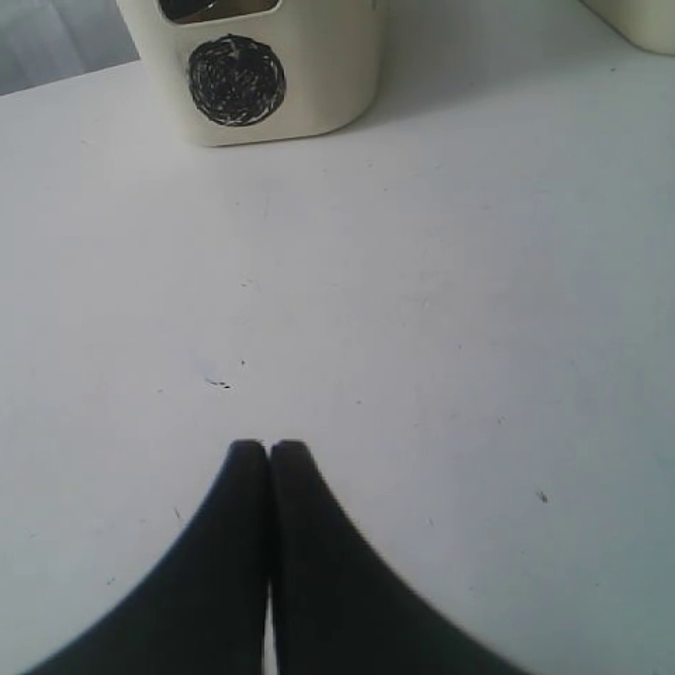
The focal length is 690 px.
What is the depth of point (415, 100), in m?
0.493
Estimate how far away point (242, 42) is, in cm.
43.6
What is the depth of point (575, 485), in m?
0.247
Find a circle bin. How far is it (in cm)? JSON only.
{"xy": [332, 72], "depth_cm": 44.7}
